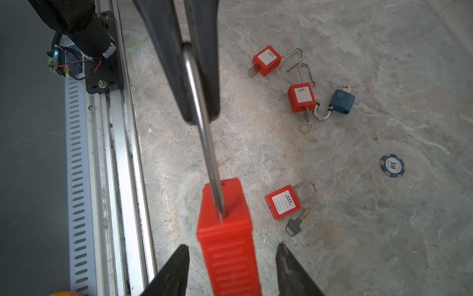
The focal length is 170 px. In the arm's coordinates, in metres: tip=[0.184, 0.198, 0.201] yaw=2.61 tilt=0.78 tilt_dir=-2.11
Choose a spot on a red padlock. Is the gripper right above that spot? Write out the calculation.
Red padlock: at (230, 266)
Going straight down, the gripper lands at: (226, 254)
Error right in the picture ≈ 0.002 m
Error up in the picture ≈ 0.002 m
Picture right, in the arm's axes = (cos(yaw), sin(yaw)) = (cos(2.61), sin(2.61)) = (-0.862, 0.507)
Picture up, in the arm's axes = (-sin(yaw), cos(yaw)) = (-0.507, -0.862)
Move = error right * picture right + error up * picture up = 0.002 * (-0.862, 0.507) + 0.002 * (-0.507, -0.862) = (-0.003, -0.001) m
Target = tip + move = (0.184, 0.198) + (-0.003, -0.001) = (0.181, 0.197) m
Distance to move = sqrt((-0.003)^2 + (-0.001)^2) = 0.003 m
Lined up (within 0.02 m)? 0.003 < 0.02, so yes
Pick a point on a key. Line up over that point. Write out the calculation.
Key: at (294, 225)
Going straight down, the gripper lands at: (226, 254)
Error right in the picture ≈ 0.115 m
Error up in the picture ≈ 0.006 m
Picture right, in the arm's axes = (cos(yaw), sin(yaw)) = (cos(2.61), sin(2.61)) = (-0.862, 0.507)
Picture up, in the arm's axes = (-sin(yaw), cos(yaw)) = (-0.507, -0.862)
Move = error right * picture right + error up * picture up = 0.115 * (-0.862, 0.507) + 0.006 * (-0.507, -0.862) = (-0.102, 0.053) m
Target = tip + move = (0.184, 0.198) + (-0.102, 0.053) = (0.082, 0.251) m
Distance to move = sqrt((-0.102)^2 + 0.053^2) = 0.115 m
Lined up to begin with (within 0.02 m)? 0.115 >= 0.02, so no
